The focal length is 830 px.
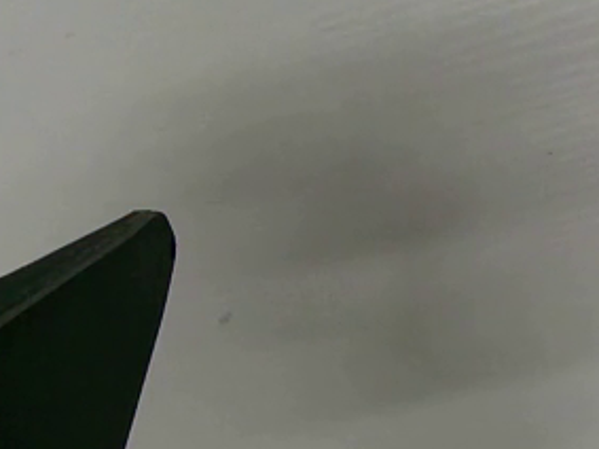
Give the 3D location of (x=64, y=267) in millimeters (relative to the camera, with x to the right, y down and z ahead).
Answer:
(-32, 6, 123)

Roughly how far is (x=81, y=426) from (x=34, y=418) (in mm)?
14

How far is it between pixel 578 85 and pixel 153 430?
200 mm

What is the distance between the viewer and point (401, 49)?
0.25 meters

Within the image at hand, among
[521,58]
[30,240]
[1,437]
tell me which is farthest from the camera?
[30,240]

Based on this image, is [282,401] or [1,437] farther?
[282,401]

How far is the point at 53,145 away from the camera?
27.9 cm

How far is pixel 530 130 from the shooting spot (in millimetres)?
261

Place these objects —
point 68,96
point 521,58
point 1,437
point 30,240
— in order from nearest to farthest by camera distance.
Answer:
point 1,437 < point 521,58 < point 68,96 < point 30,240

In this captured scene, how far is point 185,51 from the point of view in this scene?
0.26m

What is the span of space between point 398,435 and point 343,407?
2.4 centimetres

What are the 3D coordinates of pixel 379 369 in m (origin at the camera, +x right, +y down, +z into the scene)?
(0.030, 0.052, 0.308)

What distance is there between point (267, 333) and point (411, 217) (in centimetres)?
6.8

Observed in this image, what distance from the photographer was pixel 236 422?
0.32 m

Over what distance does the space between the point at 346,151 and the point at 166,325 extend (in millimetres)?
92

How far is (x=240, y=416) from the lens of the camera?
1.057 feet

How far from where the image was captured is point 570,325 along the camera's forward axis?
0.29m

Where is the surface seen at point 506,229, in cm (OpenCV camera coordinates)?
(7.1, 0.2, 27.8)

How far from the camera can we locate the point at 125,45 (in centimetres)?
26.1

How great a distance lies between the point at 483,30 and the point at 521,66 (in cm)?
1.7

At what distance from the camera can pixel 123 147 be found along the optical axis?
277mm

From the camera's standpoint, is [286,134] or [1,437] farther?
[286,134]
